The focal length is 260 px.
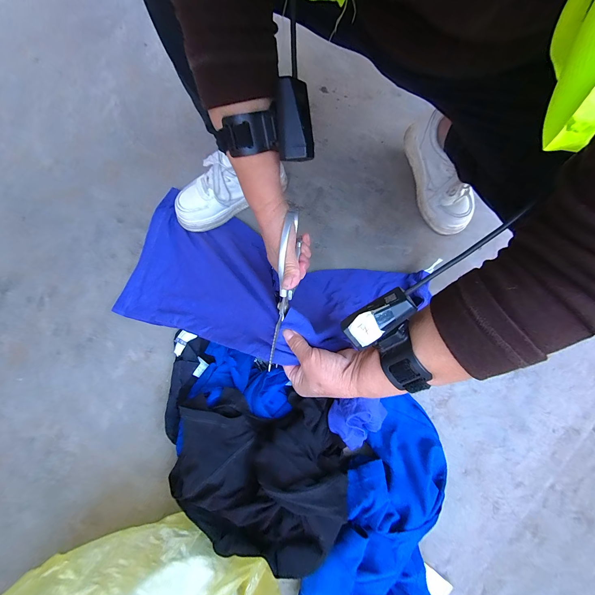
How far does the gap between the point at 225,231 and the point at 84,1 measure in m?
0.916

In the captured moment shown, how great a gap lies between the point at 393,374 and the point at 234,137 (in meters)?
0.277

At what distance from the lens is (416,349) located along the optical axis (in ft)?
0.765

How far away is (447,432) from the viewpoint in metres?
0.439

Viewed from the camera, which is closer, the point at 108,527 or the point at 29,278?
the point at 108,527

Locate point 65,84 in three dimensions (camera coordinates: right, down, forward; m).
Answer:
(-0.610, -0.561, 0.690)

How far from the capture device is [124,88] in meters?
0.684

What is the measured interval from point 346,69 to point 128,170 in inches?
23.92

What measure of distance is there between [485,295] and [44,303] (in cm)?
70.9

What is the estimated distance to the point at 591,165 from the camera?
0.498 feet

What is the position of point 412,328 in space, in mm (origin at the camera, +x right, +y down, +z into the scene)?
(109, 29, 249)

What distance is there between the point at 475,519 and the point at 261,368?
400mm

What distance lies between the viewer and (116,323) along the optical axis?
1.637ft

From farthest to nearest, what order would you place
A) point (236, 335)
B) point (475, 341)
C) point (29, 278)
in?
point (29, 278), point (236, 335), point (475, 341)

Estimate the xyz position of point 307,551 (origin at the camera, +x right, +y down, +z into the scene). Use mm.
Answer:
(12, 296, 305)

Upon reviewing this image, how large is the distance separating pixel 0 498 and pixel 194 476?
349mm

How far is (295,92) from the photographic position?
24.5 cm

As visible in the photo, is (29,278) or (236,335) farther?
(29,278)

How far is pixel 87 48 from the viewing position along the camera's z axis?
74.1cm

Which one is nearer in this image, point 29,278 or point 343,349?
point 343,349

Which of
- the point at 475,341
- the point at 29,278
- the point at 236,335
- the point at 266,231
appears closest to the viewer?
the point at 475,341

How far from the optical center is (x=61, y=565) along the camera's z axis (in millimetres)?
252

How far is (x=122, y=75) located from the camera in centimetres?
69.4
